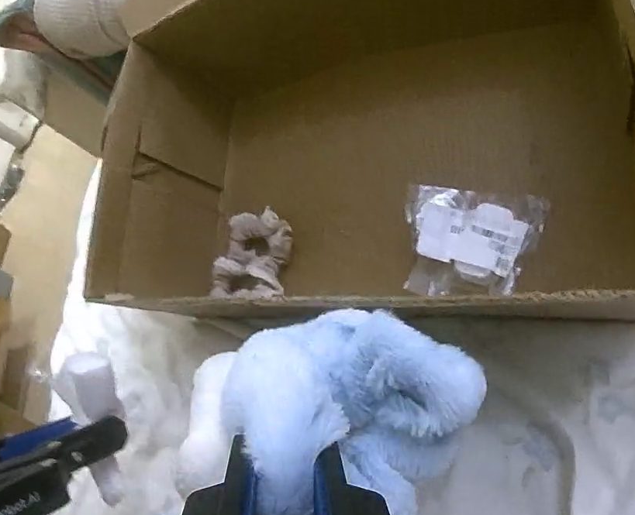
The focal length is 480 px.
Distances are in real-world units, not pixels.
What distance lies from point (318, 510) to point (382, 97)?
255mm

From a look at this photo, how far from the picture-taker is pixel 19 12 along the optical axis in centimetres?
48.0

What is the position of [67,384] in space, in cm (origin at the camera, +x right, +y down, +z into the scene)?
(-11.8, 5.7, 19.8)

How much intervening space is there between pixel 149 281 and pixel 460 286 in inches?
7.10

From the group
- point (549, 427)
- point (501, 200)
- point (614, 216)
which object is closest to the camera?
point (549, 427)

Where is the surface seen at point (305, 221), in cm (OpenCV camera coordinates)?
(-0.7, -2.2, 29.5)

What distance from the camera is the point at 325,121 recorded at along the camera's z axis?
30.8 cm

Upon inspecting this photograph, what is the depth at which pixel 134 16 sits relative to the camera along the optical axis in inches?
11.30

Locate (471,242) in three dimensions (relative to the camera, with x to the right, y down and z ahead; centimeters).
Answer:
(7.5, -0.9, 22.5)

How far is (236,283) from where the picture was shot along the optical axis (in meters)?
0.300

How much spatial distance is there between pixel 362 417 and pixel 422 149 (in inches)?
7.04

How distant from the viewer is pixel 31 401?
1.272 metres

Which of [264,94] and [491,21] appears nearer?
[491,21]

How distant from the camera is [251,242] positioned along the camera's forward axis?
30.6 cm

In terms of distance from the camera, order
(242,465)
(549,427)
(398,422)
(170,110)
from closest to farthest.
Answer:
(242,465)
(398,422)
(549,427)
(170,110)

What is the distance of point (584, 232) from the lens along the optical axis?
0.206 metres

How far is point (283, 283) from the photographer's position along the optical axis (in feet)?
0.947

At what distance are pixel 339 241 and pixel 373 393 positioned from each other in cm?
15.3

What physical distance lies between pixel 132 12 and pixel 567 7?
0.275 meters

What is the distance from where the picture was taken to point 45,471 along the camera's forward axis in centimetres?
14.5

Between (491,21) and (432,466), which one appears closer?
(432,466)

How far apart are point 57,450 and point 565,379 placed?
22.6 centimetres

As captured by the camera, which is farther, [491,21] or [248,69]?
[248,69]
